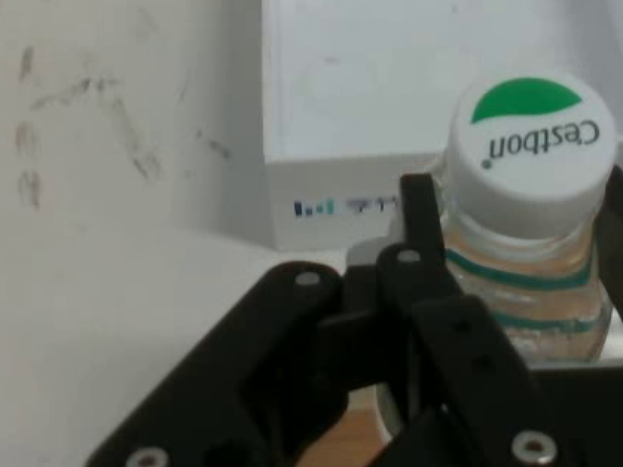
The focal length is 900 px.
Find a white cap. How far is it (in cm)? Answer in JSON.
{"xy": [531, 147], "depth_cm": 17.0}
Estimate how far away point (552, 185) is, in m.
0.164
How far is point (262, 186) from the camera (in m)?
0.455
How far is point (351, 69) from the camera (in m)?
0.495
